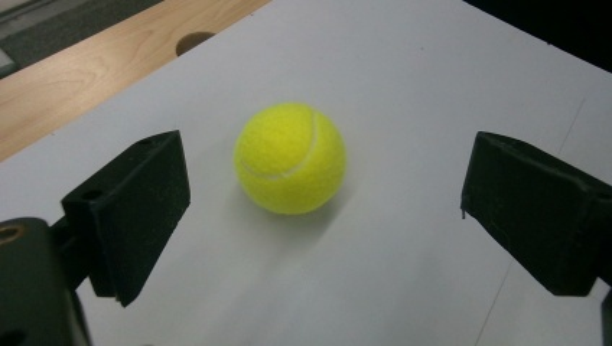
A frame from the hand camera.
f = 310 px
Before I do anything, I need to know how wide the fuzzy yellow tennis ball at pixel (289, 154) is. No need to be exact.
6 cm.
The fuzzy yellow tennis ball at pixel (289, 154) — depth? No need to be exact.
16 cm.
